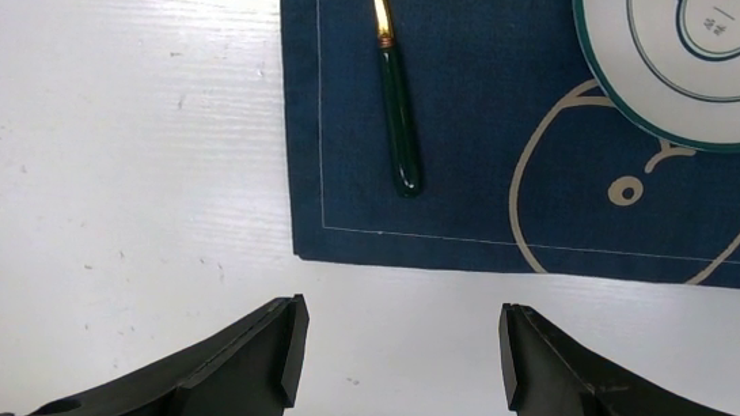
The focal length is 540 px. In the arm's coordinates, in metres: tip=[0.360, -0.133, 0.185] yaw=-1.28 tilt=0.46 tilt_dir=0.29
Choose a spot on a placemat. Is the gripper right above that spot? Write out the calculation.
Placemat: pixel (546, 184)
Where the gripper would land: (411, 161)
Gap right in the picture: about 0.077 m
Gap up in the picture: about -0.014 m
Picture right, in the arm's axes = (cos(yaw), sin(yaw)) = (cos(-1.28), sin(-1.28)) = (0.287, -0.958)
Picture up, in the arm's axes = (-sin(yaw), cos(yaw)) = (0.958, 0.287)
Move = gap right * picture right + gap up * picture up = 0.077 * (0.287, -0.958) + (-0.014) * (0.958, 0.287) = (0.009, -0.078) m
Target = tip + move = (0.360, -0.133) + (0.009, -0.078) = (0.369, -0.211) m
Distance to move = sqrt(0.009^2 + (-0.078)^2) = 0.079 m
Lined up (within 0.02 m)? 0.079 >= 0.02, so no
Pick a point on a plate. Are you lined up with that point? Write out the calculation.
Plate: pixel (717, 34)
Where the gripper would land: (411, 161)
Gap right in the picture: about 0.155 m
Gap up in the picture: about 0.068 m
Picture right, in the arm's axes = (cos(yaw), sin(yaw)) = (cos(-1.28), sin(-1.28)) = (0.287, -0.958)
Picture up, in the arm's axes = (-sin(yaw), cos(yaw)) = (0.958, 0.287)
Move = gap right * picture right + gap up * picture up = 0.155 * (0.287, -0.958) + 0.068 * (0.958, 0.287) = (0.110, -0.129) m
Target = tip + move = (0.360, -0.133) + (0.110, -0.129) = (0.470, -0.262) m
Distance to move = sqrt(0.110^2 + (-0.129)^2) = 0.170 m
Lined up (within 0.02 m)? 0.170 >= 0.02, so no
